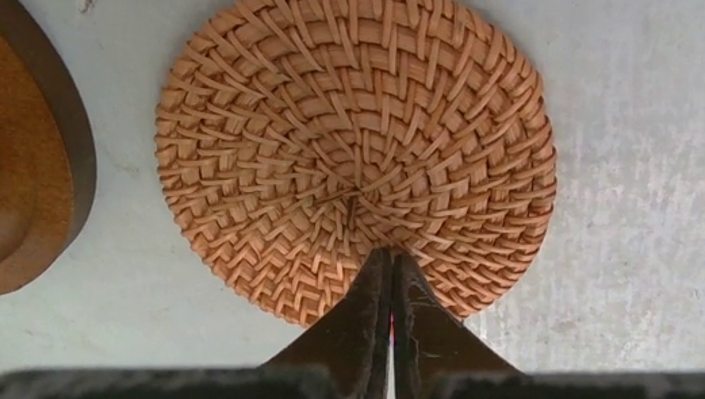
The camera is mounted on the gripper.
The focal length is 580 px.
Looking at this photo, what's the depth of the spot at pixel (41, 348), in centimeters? 20.4 cm
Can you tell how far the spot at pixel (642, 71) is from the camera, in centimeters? 12.0 cm
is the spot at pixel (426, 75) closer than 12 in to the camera yes
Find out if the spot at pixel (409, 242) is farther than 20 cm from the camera no
